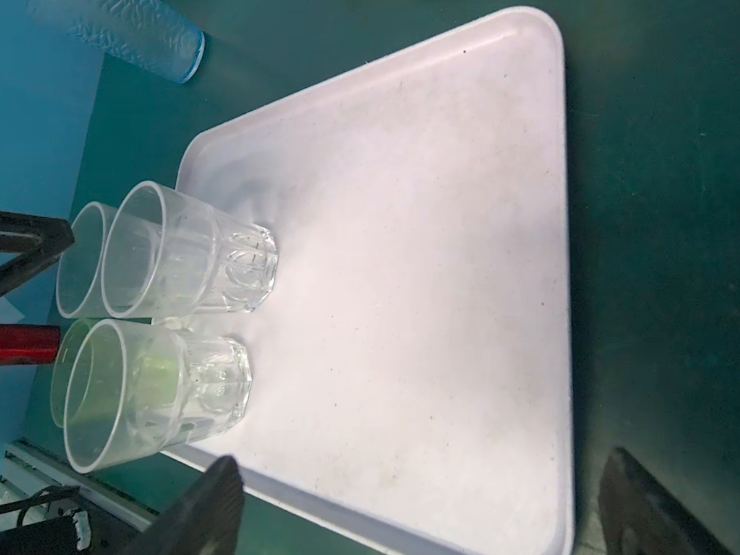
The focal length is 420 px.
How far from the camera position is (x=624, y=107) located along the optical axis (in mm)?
181

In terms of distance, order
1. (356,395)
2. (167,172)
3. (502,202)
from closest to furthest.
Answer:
(502,202) → (356,395) → (167,172)

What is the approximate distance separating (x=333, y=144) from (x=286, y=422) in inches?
7.34

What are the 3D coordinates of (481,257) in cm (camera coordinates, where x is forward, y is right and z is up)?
(21.8, 6.0, 1.1)

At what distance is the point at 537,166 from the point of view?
0.203 m

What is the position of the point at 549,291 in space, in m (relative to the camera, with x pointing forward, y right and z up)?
(0.193, 0.086, -0.005)

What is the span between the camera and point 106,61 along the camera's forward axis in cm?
71.9

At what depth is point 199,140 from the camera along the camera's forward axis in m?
0.425

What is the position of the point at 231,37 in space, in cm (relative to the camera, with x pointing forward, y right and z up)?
(44.4, -14.7, 24.3)

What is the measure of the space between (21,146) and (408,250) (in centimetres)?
69.9

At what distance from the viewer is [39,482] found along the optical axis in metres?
0.574

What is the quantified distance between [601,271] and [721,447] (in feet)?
0.243

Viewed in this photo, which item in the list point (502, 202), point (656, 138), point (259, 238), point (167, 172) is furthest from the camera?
point (167, 172)

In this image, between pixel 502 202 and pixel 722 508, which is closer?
pixel 722 508

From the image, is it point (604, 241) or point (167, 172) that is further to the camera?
point (167, 172)

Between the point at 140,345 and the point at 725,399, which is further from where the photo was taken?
the point at 140,345

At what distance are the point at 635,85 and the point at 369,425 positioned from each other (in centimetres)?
21.8

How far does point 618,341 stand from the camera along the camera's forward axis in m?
0.174

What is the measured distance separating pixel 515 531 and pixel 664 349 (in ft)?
0.327

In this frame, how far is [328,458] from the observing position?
0.271m

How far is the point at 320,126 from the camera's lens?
0.321 meters

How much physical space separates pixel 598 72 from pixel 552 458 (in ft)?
0.568

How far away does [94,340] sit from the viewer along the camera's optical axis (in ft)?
1.009
